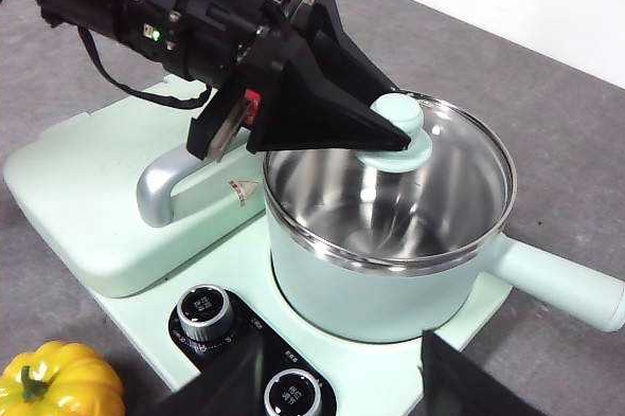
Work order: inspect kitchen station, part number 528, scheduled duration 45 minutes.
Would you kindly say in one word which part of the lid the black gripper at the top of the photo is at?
Knob
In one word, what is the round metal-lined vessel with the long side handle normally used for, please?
Cooking
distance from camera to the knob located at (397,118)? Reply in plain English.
The depth at the knob located at (397,118) is 0.267 metres.
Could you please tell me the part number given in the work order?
Part number 528
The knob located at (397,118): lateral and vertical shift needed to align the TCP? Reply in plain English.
To aim the arm at the knob located at (397,118), jog it 0.032 metres right and 0.036 metres up.
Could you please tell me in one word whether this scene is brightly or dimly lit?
Brightly
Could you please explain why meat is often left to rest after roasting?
Resting lets the juices redistribute so the meat stays moist when it is cut.
